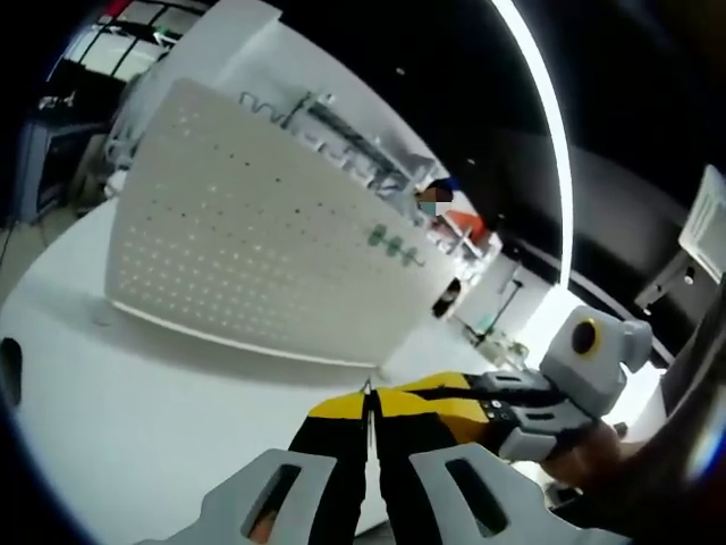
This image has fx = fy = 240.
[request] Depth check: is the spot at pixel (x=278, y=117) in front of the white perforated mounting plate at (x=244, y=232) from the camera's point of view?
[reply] no
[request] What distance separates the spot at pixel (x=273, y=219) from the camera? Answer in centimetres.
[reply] 33.1 centimetres
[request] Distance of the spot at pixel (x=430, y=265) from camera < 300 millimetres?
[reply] no
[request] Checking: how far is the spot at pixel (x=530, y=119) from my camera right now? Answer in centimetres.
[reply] 157.4 centimetres
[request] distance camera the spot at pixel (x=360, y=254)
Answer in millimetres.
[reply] 441 millimetres
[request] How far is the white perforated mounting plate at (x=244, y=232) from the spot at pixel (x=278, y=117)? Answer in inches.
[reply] 101.4 inches
